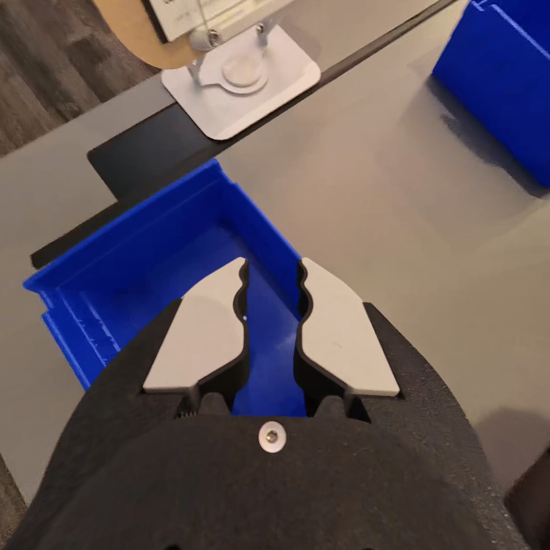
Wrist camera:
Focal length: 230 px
So is the spot at column 340, row 453 further from the camera than 4 inches, would you say? True or false?
false
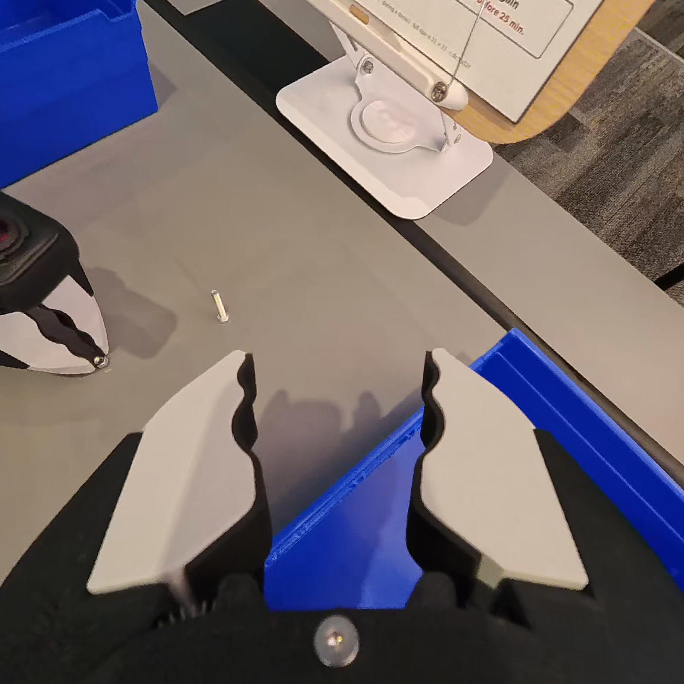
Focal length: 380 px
So is the spot at column 382, row 451 further from the camera than 12 inches, would you say? True or false?
false
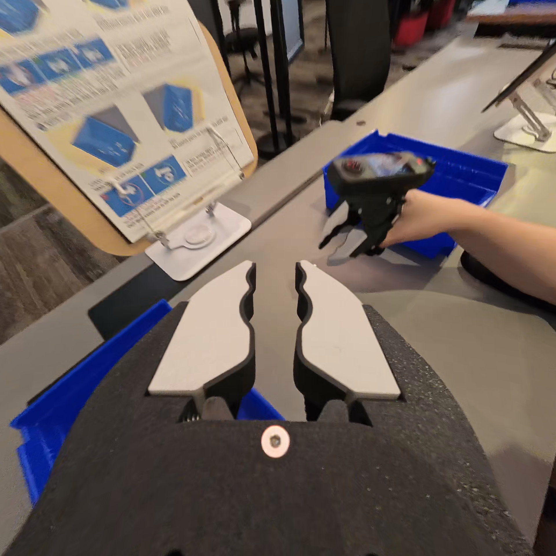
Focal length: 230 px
So is the spot at column 547, row 448 further from the camera than 7 inches, would you say? True or false?
true
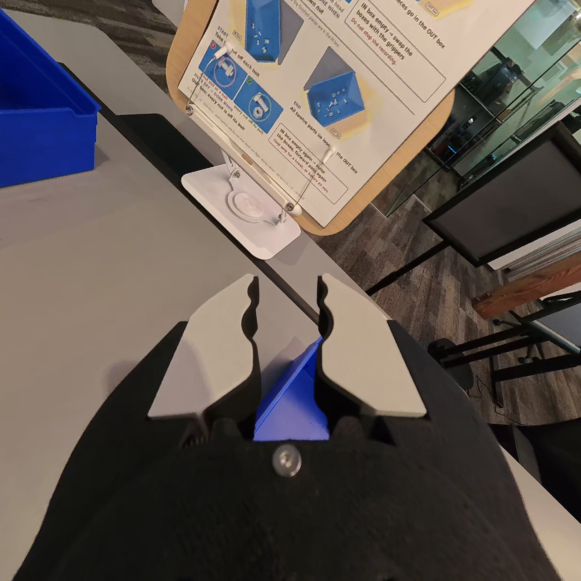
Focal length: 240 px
So is the spot at column 475, row 140 further from the camera than 400 inches, would you say? True or false?
false
